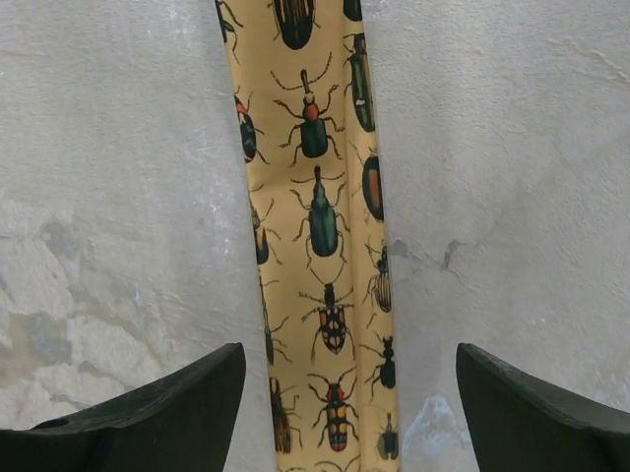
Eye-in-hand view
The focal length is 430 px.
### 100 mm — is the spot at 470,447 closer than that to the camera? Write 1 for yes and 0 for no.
0

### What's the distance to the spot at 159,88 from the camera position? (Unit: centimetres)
16 cm

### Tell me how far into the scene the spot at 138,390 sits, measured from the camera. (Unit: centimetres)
10 cm

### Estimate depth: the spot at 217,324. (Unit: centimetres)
18 cm

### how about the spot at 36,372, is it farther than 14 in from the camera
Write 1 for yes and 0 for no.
0

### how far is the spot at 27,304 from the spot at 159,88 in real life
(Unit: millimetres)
106 mm

